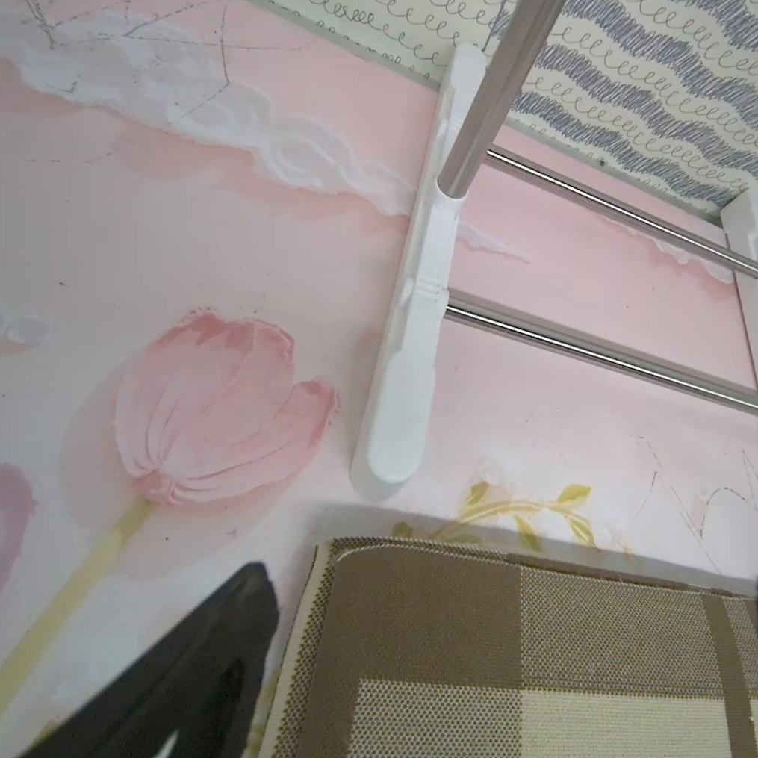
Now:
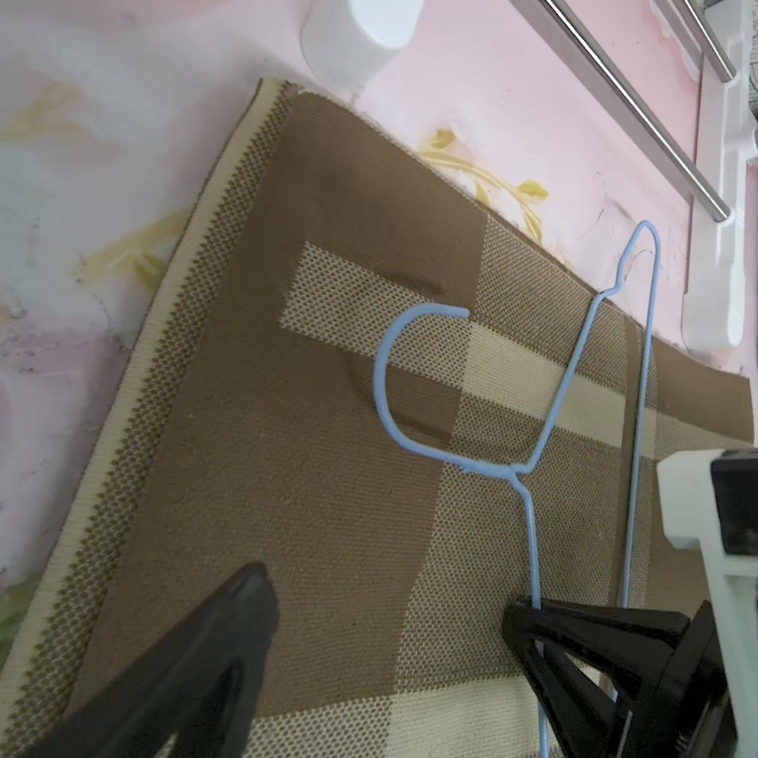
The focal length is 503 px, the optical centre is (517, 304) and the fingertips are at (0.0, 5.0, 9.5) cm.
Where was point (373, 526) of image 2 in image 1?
out of view
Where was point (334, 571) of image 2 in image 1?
out of view
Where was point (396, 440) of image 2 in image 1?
out of view
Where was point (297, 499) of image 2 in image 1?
out of view
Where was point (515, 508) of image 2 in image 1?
out of view
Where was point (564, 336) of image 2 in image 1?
[628, 658]
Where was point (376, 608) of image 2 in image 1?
out of view
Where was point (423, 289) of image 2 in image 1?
[467, 678]
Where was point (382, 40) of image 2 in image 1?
[397, 478]
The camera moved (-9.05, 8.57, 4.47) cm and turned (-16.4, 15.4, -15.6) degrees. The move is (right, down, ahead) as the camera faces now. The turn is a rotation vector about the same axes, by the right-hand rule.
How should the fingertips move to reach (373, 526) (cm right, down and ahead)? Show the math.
Match in image 1: out of view, so can't triangulate
Depth by eye ≈ 19.8 cm
Right of the camera ≈ -5.7 cm
Down from the camera ≈ 8.2 cm
Offset = (right, down, depth) - fingertips = (-5.7, 8.2, 19.8) - (0.0, 5.0, 9.5) = (-5.7, 3.2, 10.3) cm
Between the fingers? no
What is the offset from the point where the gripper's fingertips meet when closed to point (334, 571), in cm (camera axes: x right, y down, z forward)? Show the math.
Match in image 1: out of view, so can't triangulate
Depth by eye ≈ 18.6 cm
Right of the camera ≈ -6.8 cm
Down from the camera ≈ 9.3 cm
Offset = (right, down, depth) - fingertips = (-6.8, 9.3, 18.6) - (0.0, 5.0, 9.5) = (-6.8, 4.3, 9.1) cm
Between the fingers? no
